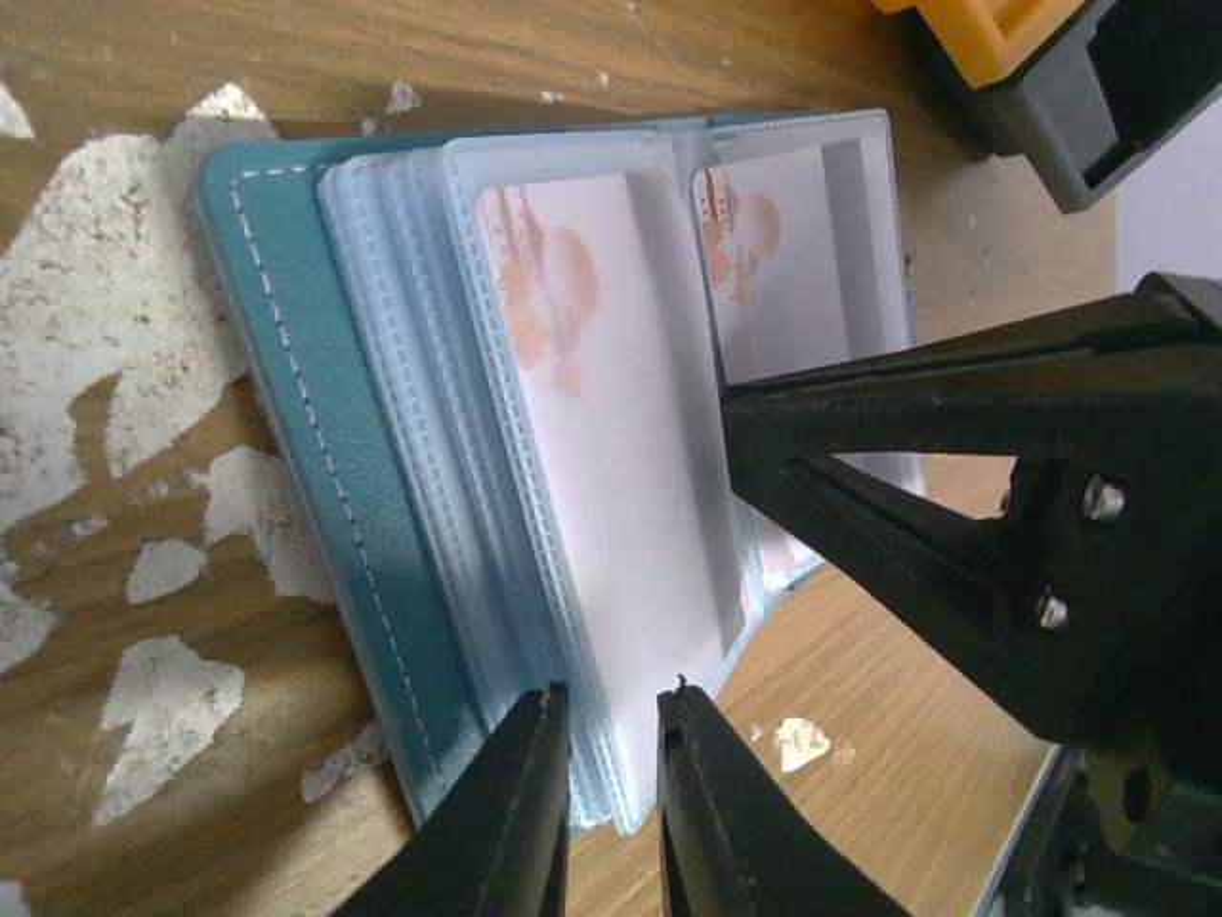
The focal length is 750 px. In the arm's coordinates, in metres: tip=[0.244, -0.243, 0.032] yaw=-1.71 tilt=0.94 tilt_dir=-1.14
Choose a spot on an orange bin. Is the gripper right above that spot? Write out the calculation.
Orange bin: pixel (986, 37)
Going straight down, the gripper lands at: (567, 721)
Gap right in the picture ≈ 0.122 m
Gap up in the picture ≈ 0.136 m
Picture right, in the arm's axes = (cos(yaw), sin(yaw)) = (cos(-1.71), sin(-1.71)) = (-0.139, -0.990)
Picture up, in the arm's axes = (-sin(yaw), cos(yaw)) = (0.990, -0.139)
Move = gap right × picture right + gap up × picture up = 0.122 × (-0.139, -0.990) + 0.136 × (0.990, -0.139) = (0.118, -0.140) m
Target = tip + move = (0.244, -0.243) + (0.118, -0.140) = (0.362, -0.383) m
Length of the move = √(0.118² + (-0.140)²) = 0.183 m
Lined up (within 0.02 m)? 0.183 ≥ 0.02, so no
